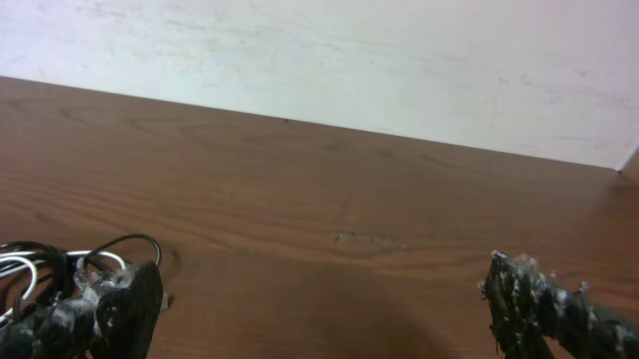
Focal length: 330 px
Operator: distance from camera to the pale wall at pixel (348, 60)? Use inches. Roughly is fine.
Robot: 22 inches
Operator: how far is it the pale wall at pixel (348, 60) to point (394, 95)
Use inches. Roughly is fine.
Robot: 4 inches
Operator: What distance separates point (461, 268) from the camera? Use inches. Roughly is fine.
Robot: 13 inches
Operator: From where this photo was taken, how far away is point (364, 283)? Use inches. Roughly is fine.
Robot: 12 inches
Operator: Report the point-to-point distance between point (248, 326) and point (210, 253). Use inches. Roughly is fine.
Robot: 3 inches
